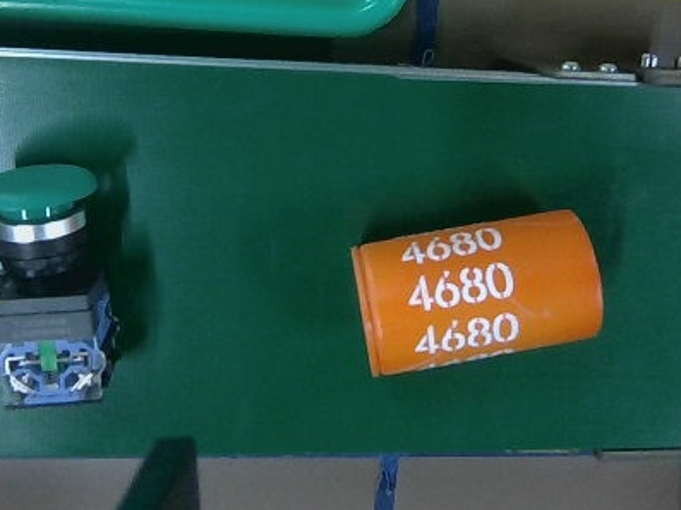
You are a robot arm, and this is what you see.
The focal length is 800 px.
is the gripper right of the green button at 31,193
Answer yes or no. -> Yes
up or down, gripper frame, gripper line to the green button at 31,193, how far
Measure in mm. -> Looks like 37mm up.
How far forward, along the gripper's axis, is the green button at 31,193 from the tips of the jaws? Measure in mm. -> 101mm ahead.
